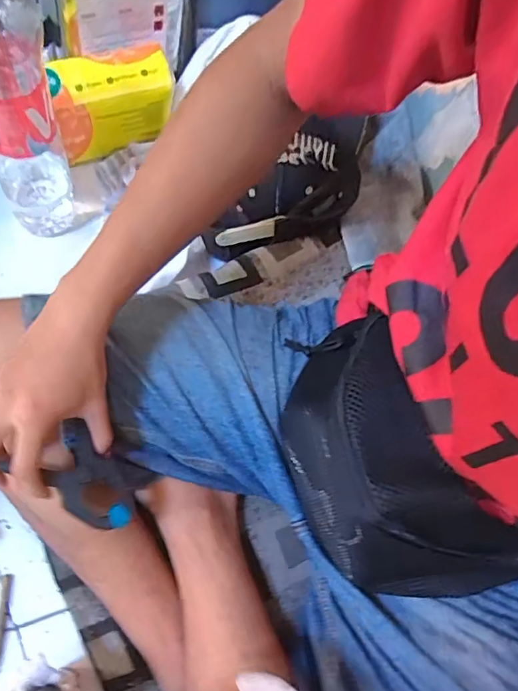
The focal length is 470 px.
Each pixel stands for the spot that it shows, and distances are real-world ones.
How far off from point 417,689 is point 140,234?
1.328ft

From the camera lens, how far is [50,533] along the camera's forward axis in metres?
0.39

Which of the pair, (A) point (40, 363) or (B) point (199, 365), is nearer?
(A) point (40, 363)

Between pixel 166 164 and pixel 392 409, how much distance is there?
0.24 metres

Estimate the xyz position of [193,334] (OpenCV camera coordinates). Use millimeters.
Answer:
(-67, -3, 449)

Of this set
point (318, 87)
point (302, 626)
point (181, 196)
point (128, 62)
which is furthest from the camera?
point (128, 62)

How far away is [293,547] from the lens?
1.557 feet

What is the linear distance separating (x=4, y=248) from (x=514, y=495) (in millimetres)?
628

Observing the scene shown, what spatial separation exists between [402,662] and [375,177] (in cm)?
54.9

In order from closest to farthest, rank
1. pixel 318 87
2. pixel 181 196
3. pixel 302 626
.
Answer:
pixel 318 87 → pixel 181 196 → pixel 302 626

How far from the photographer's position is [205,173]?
38.6 centimetres

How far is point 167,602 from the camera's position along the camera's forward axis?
1.323 feet

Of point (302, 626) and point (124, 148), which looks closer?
point (302, 626)

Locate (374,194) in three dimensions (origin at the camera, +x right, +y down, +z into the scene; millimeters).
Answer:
(124, -163, 686)

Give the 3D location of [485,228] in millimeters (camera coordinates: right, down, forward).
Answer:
(96, -45, 262)

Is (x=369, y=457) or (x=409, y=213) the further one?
(x=409, y=213)

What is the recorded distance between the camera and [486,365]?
27.5 cm

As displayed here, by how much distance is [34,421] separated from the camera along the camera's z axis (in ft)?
1.06

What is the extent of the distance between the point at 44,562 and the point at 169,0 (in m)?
0.70

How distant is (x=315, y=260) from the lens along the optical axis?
0.64 metres

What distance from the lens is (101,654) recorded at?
0.40 meters

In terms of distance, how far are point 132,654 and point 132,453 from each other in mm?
205

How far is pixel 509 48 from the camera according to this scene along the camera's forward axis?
25.1cm
